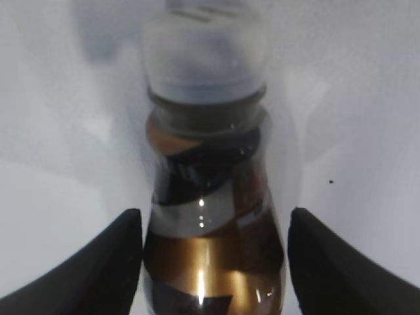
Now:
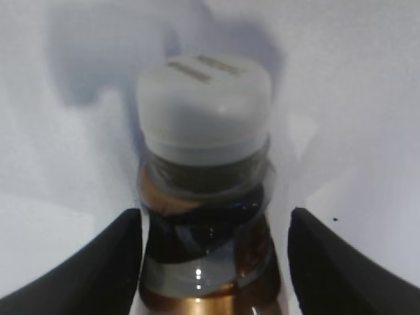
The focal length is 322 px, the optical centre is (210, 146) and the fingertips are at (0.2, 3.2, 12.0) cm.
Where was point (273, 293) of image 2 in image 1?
[268, 238]
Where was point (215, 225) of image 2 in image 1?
[215, 164]
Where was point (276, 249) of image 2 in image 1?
[274, 204]
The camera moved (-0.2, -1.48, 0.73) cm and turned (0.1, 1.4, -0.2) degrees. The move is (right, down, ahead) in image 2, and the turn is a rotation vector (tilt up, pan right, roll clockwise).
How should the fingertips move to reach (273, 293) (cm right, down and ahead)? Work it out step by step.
In image 1: (268, 238)
Lens distortion: small
With the camera's turn undone = (268, 238) rotated by (-0.1, -1.4, 0.2) degrees = (260, 238)
Parallax in y = 238 - 293 = -55 px
Pixels from centre = 238 - 146 = 92 px
Depth = (focal length · move down - pixels from centre · move ahead) / parallax = (322 · (-1.48) - 92 · 0.73) / (-55) = (-476.56 - 67.16) / (-55) = -543.72 / (-55) = 9.9 cm
Right of the camera = (x - centre x) · depth / focal length = (273 - 210) · 9.9 / 322 = 1.9 cm
Down from the camera = (y - centre y) · depth / focal length = (293 - 146) · 9.9 / 322 = 4.5 cm
Offset = (right, down, depth) - fingertips = (1.9, 4.5, 9.9) - (0.2, 3.2, 12.0) = (1.7, 1.3, -2.1) cm
Between the fingers? yes
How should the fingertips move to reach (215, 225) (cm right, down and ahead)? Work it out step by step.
In image 1: (215, 164)
Lens distortion: small
With the camera's turn undone = (215, 164) rotated by (-0.1, -1.4, 0.2) degrees = (207, 165)
Parallax in y = 165 - 225 = -60 px
Pixels from centre = 165 - 146 = 19 px
Depth = (focal length · move down - pixels from centre · move ahead) / parallax = (322 · (-1.48) - 19 · 0.73) / (-60) = (-476.56 - 13.87) / (-60) = -490.43 / (-60) = 8.2 cm
Right of the camera = (x - centre x) · depth / focal length = (215 - 210) · 8.2 / 322 = 0.1 cm
Down from the camera = (y - centre y) · depth / focal length = (225 - 146) · 8.2 / 322 = 2.0 cm
Offset = (right, down, depth) - fingertips = (0.1, 2.0, 8.2) - (0.2, 3.2, 12.0) = (-0.1, -1.2, -3.8) cm
Between the fingers? no
